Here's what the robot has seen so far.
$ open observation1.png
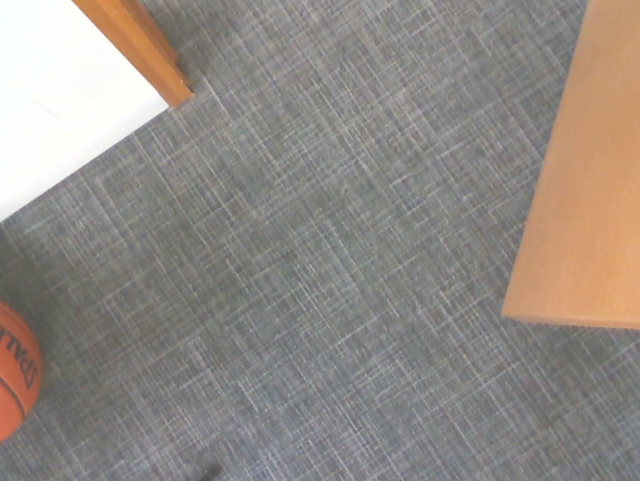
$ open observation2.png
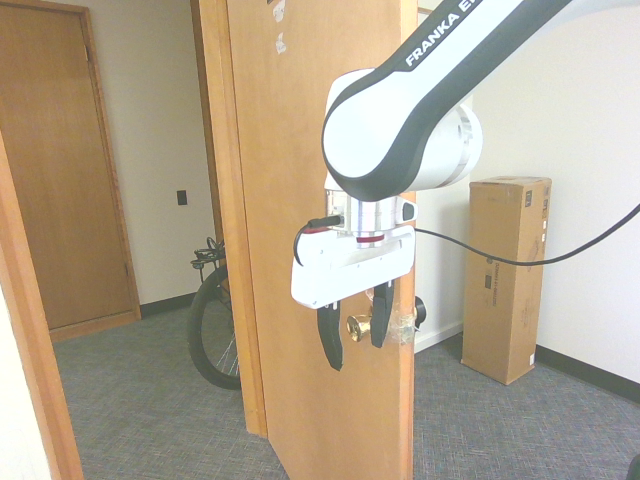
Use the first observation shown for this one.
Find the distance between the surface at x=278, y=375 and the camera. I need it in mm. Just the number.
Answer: 1014
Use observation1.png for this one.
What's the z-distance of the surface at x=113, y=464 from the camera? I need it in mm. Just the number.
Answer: 1013
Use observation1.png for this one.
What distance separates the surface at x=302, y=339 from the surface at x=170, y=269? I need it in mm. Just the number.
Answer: 202
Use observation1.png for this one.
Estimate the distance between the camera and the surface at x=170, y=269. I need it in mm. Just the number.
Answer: 1031
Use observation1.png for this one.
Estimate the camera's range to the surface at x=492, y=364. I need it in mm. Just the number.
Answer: 1003
